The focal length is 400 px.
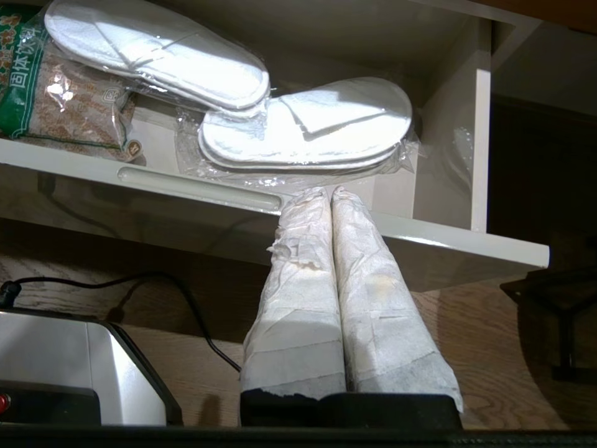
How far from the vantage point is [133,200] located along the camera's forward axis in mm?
328

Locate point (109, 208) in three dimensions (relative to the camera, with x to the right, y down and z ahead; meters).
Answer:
(-0.165, -0.013, 0.354)

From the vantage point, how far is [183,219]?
354mm

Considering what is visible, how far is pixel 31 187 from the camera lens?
0.33 metres

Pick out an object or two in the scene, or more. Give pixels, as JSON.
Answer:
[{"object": "wooden floor", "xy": [18, 261]}]

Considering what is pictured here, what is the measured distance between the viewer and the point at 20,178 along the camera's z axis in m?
0.32

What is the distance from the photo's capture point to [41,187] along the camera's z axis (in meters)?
0.33

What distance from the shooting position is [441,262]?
0.36m

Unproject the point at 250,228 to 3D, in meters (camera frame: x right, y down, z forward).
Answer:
(-0.041, 0.004, 0.351)

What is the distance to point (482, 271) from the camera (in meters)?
0.36

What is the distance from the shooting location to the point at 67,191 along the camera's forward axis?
1.069 ft
